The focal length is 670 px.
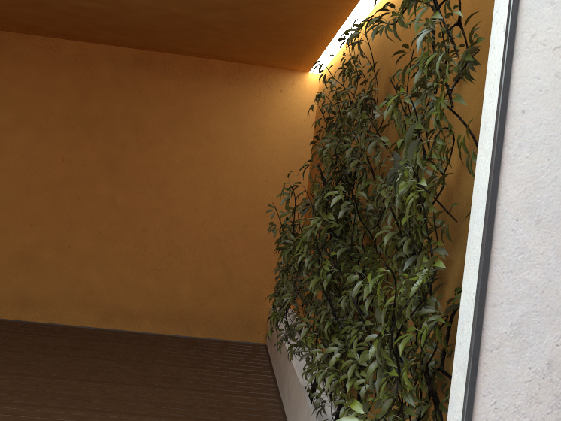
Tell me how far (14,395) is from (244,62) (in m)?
4.06

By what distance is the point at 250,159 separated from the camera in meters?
7.24

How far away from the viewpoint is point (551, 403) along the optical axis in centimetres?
162

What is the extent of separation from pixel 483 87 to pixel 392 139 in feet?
4.23

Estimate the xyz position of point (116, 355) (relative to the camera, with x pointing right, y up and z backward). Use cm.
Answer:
(-149, -131, -609)

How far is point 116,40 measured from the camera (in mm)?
6813

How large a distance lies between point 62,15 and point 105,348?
10.1 ft

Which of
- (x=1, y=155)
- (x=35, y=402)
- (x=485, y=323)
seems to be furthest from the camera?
(x=1, y=155)

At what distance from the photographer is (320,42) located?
5.84 metres

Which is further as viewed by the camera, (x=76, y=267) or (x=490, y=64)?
(x=76, y=267)

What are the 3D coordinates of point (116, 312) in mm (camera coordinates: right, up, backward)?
(-1744, -1085, -7169)

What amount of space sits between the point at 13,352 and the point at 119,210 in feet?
6.23

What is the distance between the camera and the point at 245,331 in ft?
23.9

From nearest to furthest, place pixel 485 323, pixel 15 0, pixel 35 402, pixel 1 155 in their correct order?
pixel 485 323
pixel 35 402
pixel 15 0
pixel 1 155

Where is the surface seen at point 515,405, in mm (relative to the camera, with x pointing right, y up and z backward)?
(567, -470, -1614)

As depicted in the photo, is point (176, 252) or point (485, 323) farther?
point (176, 252)

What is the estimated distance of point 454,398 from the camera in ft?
5.57

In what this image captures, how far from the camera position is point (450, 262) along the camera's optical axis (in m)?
2.55

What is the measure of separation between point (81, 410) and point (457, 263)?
3.12 metres

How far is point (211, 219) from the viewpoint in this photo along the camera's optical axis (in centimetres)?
723

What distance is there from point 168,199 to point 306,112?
69.9 inches

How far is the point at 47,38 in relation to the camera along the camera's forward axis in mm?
7029

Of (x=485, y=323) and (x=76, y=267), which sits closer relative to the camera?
(x=485, y=323)
